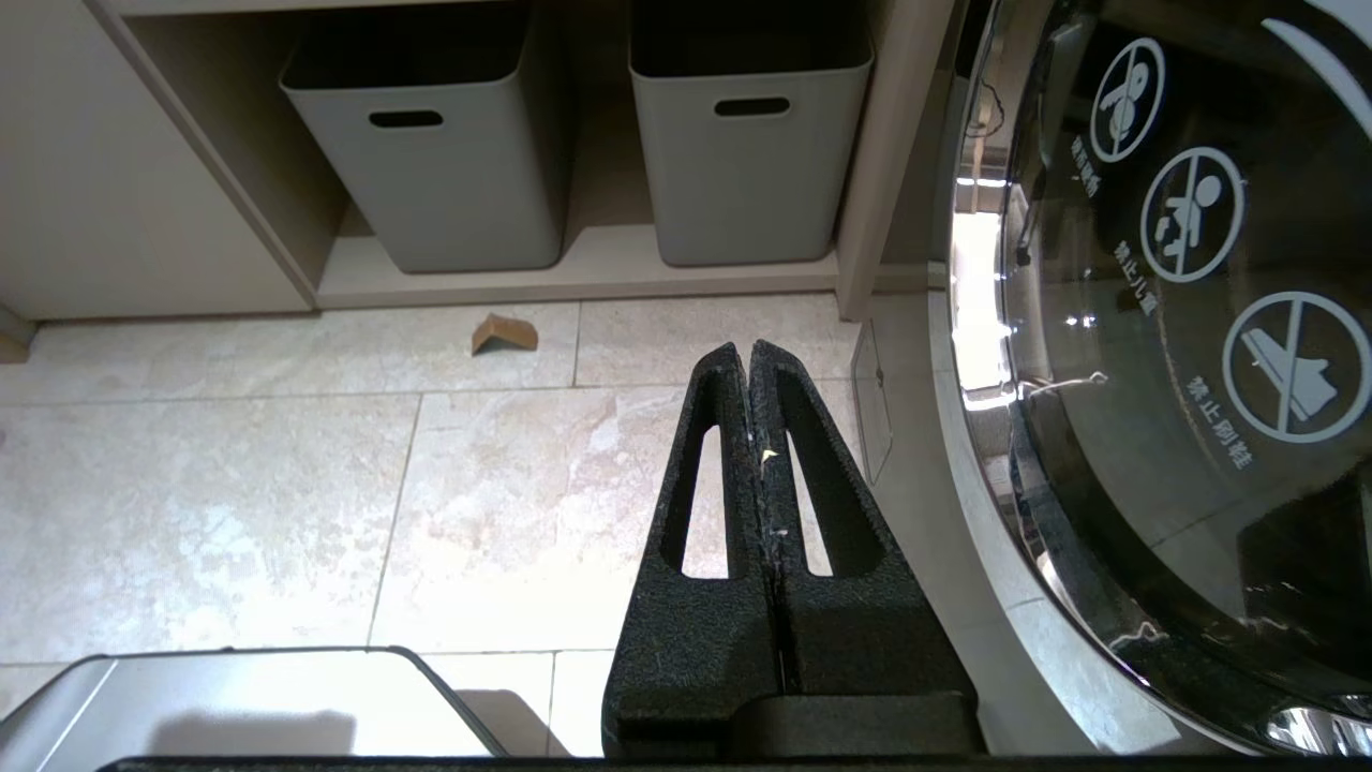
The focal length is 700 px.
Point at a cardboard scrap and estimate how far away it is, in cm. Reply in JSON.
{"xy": [502, 328], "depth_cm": 92.0}
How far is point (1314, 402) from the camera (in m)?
0.234
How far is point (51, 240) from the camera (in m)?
0.833
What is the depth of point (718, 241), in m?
0.907
